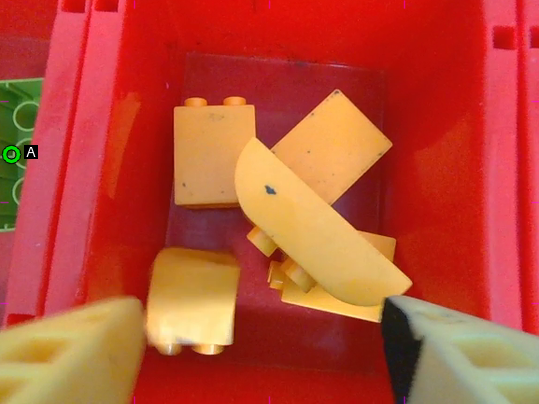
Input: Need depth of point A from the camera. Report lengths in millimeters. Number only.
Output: 156
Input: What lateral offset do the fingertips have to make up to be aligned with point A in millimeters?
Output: left 106
